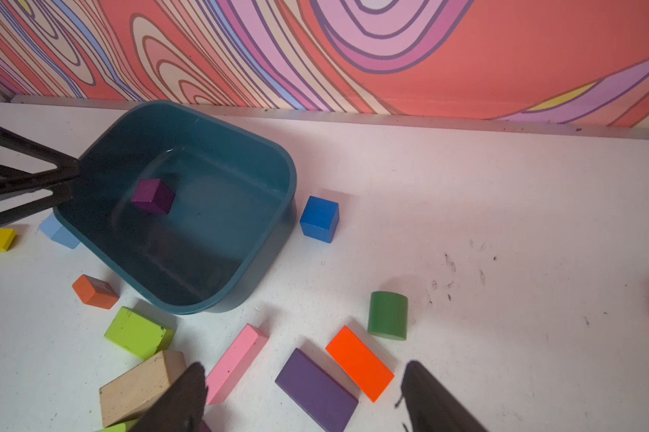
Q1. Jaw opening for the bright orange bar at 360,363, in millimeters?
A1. 25 millimeters

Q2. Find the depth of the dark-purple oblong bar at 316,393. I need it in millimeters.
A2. 205 millimeters

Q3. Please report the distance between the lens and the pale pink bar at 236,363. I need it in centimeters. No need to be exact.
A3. 21 centimeters

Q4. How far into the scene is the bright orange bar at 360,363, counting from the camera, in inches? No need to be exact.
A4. 8 inches

